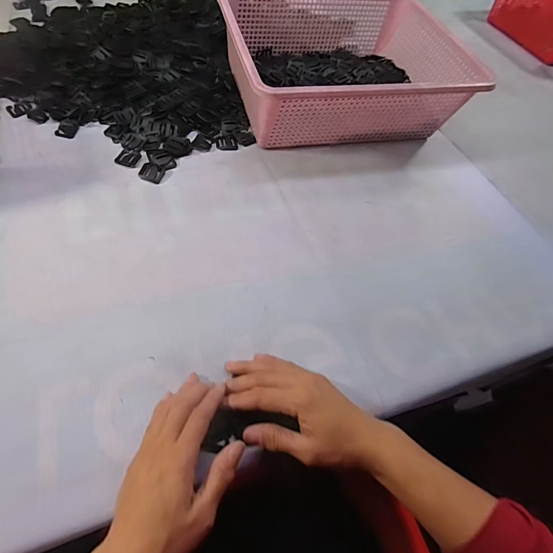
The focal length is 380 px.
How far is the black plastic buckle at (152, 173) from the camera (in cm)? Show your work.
Endpoints: (140, 168), (163, 177)
Actual size ≈ 3.5 cm
Apparent size = √((163 − 140)² + (177 − 168)²) = 25 px
Depth = focal length × actual size ÷ apparent size = 380 × 3.5 ÷ 25 = 53.2 cm
